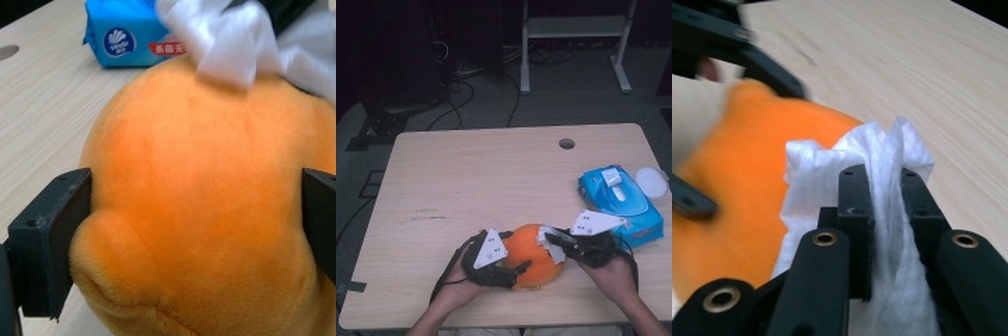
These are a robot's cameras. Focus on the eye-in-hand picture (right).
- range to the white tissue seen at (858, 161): 0.10 m
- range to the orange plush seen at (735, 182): 0.12 m
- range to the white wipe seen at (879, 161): 0.10 m
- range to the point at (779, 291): 0.07 m
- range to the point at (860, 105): 0.31 m
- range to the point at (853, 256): 0.07 m
